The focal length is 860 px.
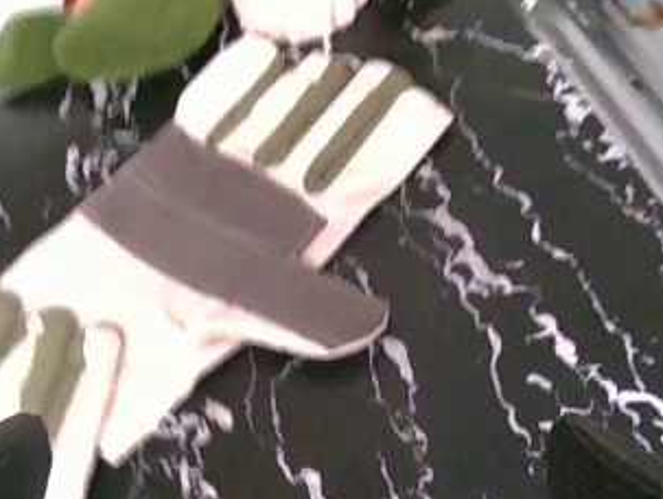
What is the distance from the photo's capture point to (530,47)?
0.50 meters

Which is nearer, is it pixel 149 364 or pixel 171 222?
pixel 149 364

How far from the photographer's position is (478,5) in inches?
20.65

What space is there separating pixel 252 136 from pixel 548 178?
0.525 ft

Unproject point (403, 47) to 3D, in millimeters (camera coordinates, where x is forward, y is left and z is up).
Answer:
(513, -42, 117)

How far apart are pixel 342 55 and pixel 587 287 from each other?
8.18 inches

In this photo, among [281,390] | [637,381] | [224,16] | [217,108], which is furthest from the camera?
[224,16]

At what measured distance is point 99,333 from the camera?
41.9cm

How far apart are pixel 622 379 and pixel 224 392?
0.18m

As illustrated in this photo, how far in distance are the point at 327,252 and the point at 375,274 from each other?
0.03 metres

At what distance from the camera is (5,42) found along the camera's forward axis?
1.817 ft

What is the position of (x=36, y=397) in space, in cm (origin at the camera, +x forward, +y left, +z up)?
(40.0, 14.0, -7.0)

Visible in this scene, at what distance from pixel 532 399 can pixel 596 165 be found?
0.14 meters

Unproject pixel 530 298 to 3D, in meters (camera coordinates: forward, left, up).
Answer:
(0.404, -0.093, -0.023)

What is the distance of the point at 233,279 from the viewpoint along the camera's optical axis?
425 mm

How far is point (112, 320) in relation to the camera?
42.6cm

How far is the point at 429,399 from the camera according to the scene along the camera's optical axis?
38.3 centimetres

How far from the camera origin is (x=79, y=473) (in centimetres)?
37.7

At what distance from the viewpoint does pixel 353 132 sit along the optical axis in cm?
46.6

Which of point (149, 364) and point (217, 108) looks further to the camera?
point (217, 108)

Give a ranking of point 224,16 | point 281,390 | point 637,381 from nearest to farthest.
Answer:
1. point 637,381
2. point 281,390
3. point 224,16

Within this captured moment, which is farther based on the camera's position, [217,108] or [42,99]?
[42,99]

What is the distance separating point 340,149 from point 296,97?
4.8 cm
